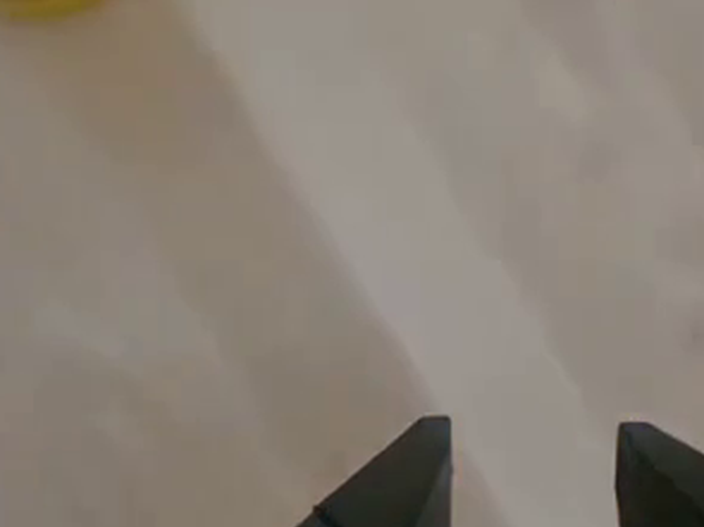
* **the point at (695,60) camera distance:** 28.4 cm
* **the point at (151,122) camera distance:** 25.7 cm
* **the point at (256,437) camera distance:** 24.6 cm
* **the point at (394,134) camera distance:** 26.6 cm
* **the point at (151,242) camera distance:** 25.2 cm
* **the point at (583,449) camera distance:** 25.7 cm
